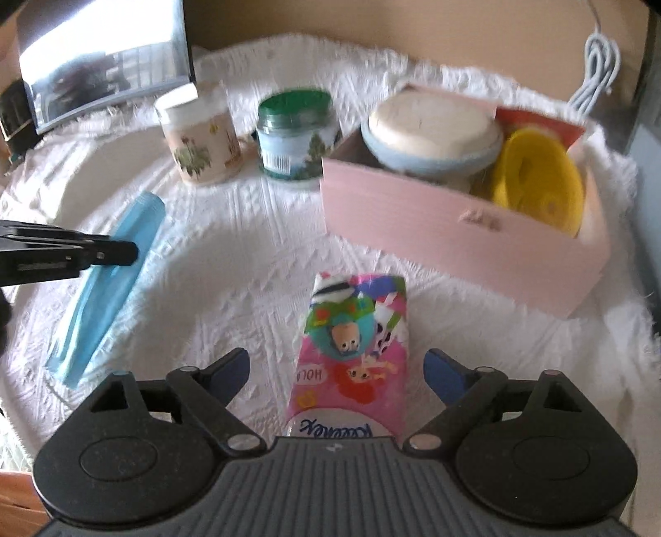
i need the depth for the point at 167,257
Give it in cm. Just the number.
23.0
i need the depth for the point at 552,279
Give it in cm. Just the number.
15.2
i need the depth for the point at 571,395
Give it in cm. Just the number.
6.2
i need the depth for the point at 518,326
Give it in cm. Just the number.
17.6
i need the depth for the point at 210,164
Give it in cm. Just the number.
26.8
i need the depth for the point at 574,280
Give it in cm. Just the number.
14.3
